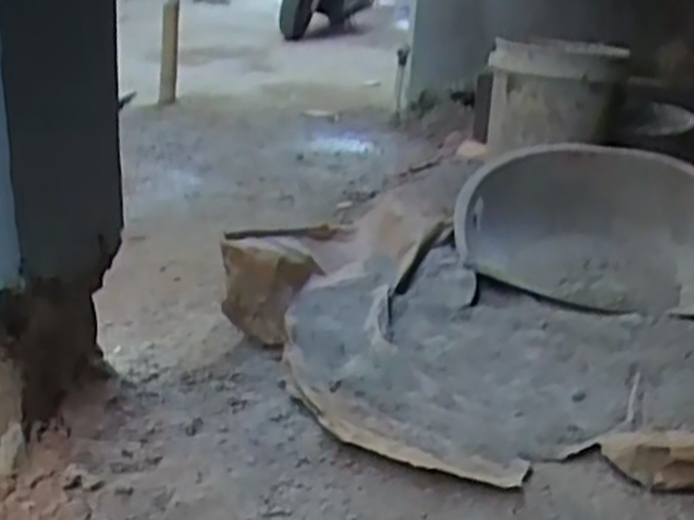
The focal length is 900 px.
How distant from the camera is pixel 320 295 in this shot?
4.352 feet

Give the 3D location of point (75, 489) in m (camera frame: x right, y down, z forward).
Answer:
(-0.250, 0.211, 0.819)

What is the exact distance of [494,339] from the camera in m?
1.264

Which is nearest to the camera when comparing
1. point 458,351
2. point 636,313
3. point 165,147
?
point 458,351

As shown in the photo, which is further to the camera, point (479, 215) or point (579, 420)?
point (479, 215)

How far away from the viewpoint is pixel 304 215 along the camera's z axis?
2.347 meters

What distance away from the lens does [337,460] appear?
93.1 cm

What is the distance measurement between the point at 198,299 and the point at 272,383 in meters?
0.572

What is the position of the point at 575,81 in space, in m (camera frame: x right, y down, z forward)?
(0.489, -0.383, 1.930)

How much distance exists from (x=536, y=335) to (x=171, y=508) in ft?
2.121

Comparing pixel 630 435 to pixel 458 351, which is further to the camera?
pixel 458 351

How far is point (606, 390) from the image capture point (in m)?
1.112

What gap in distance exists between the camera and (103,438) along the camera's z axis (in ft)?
2.940

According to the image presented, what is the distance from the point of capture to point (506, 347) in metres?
1.244

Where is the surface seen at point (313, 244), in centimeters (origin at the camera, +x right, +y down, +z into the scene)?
(-5.4, -2.5, 143.3)

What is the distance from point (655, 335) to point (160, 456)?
739 millimetres

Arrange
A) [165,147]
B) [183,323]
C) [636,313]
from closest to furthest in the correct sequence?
[636,313], [183,323], [165,147]

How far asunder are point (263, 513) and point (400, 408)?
0.779 feet

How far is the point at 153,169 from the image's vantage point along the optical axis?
2355 mm

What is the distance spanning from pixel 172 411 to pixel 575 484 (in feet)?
1.427

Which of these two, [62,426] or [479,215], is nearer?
[62,426]

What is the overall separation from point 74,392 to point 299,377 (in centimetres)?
26.2

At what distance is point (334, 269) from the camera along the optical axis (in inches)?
56.98
